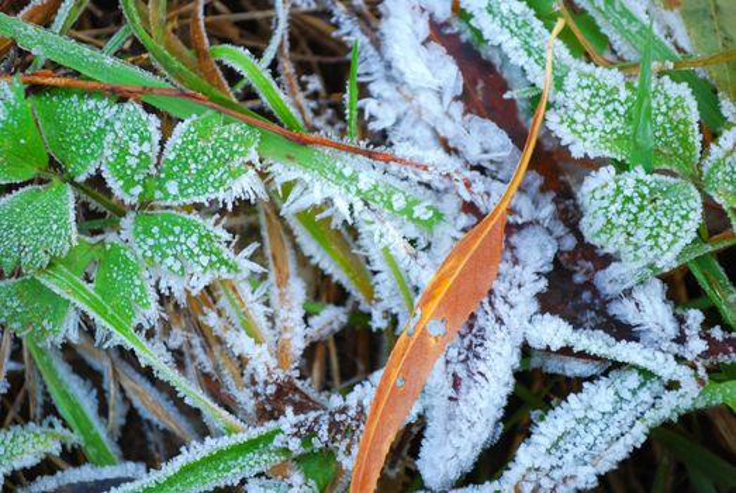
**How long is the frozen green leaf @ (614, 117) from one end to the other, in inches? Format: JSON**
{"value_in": 1.0}

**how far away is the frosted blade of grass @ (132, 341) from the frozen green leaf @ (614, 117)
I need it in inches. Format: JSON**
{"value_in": 3.5}

